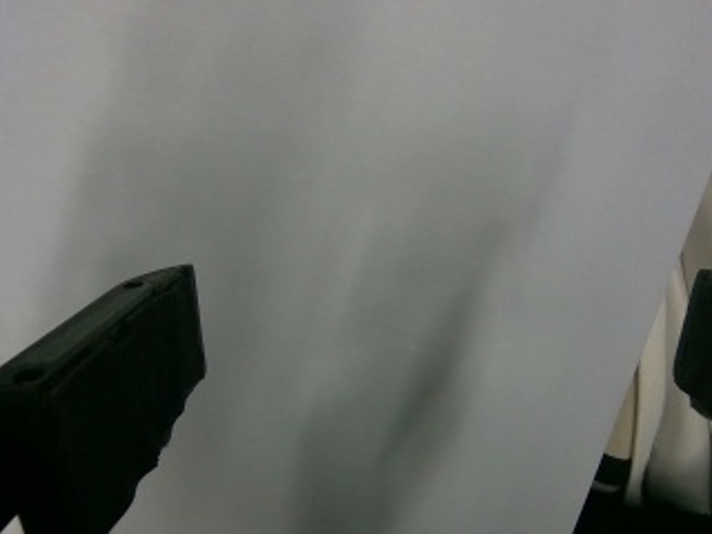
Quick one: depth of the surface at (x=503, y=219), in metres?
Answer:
The depth is 0.157 metres.
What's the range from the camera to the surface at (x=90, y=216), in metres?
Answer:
Its depth is about 0.158 metres.
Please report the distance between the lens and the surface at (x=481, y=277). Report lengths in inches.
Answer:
About 6.2 inches from the camera.
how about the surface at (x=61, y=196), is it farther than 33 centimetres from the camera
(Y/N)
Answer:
N
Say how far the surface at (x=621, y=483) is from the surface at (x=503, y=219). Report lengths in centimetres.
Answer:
About 16.6 centimetres, straight-line.
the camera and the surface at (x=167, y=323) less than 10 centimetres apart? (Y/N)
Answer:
Y
